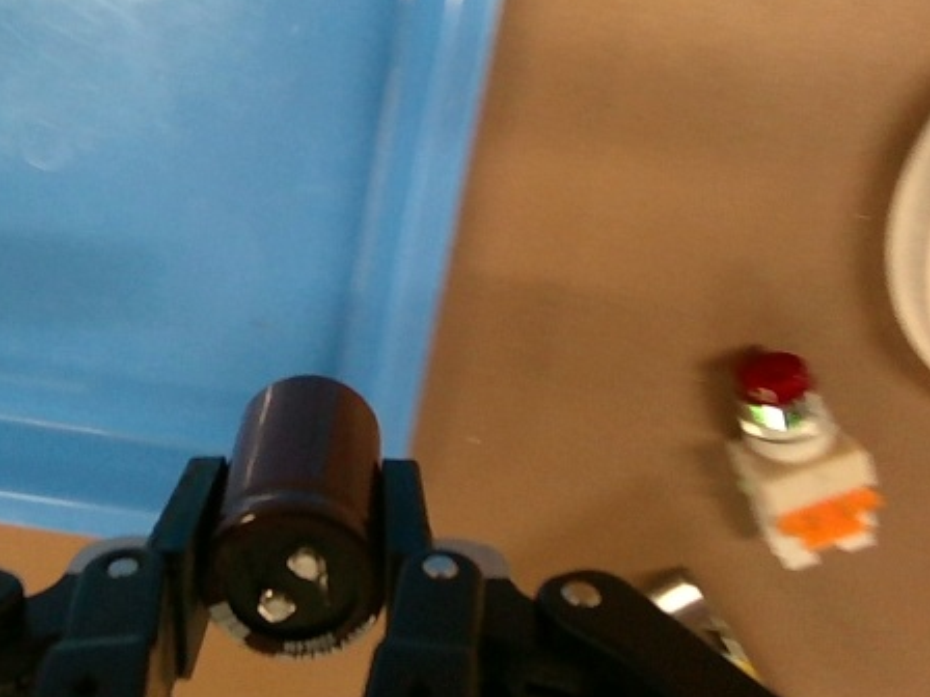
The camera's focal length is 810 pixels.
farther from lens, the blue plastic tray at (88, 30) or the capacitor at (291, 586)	blue plastic tray
